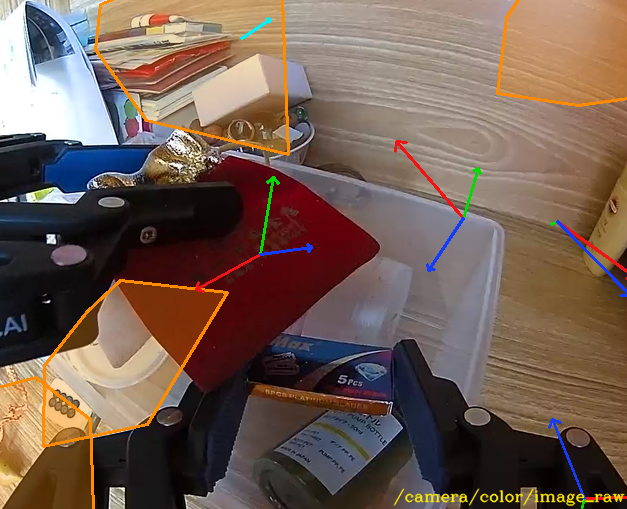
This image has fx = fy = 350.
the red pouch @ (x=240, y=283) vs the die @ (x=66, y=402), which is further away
the die

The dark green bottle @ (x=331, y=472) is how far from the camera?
3.9 inches

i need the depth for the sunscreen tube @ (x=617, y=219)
7.6 inches

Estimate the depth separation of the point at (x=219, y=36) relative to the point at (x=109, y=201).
7.0 inches

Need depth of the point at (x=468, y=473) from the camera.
2.3 inches

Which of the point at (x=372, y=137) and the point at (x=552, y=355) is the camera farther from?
the point at (x=372, y=137)

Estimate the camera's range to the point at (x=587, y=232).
10.1 inches

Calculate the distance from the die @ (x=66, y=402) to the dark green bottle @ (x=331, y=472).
5.8 inches

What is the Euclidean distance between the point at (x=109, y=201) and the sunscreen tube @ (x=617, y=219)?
11.9 inches

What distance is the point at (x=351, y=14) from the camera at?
9.2 inches

